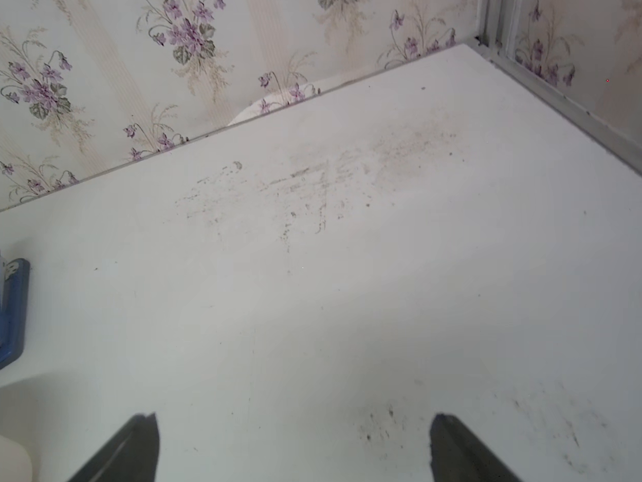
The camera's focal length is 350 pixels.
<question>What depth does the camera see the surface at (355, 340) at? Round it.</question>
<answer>28 centimeters.</answer>
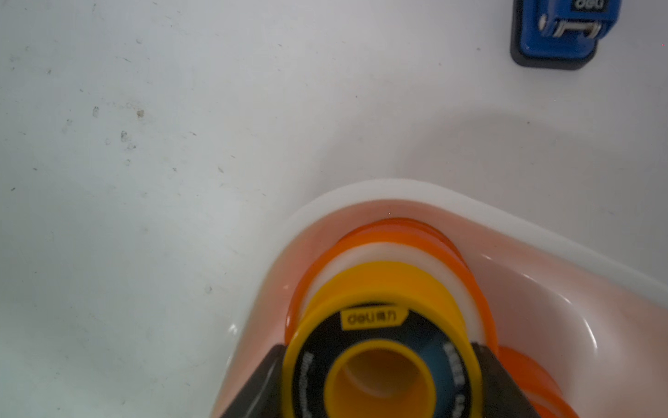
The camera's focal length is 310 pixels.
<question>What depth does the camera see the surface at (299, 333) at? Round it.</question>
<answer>8 centimeters.</answer>
